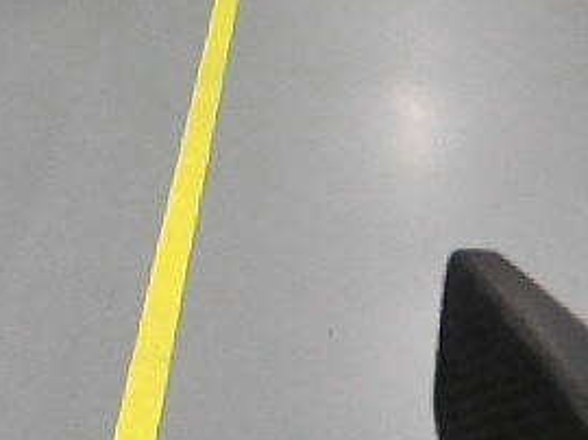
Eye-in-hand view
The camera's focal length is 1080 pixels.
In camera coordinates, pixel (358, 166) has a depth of 202.5 centimetres.
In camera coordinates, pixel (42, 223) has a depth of 183.3 centimetres.
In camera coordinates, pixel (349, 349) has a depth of 164.1 centimetres.
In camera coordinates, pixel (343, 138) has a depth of 210.3 centimetres.
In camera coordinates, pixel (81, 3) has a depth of 252.0 centimetres.
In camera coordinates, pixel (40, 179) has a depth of 193.5 centimetres.
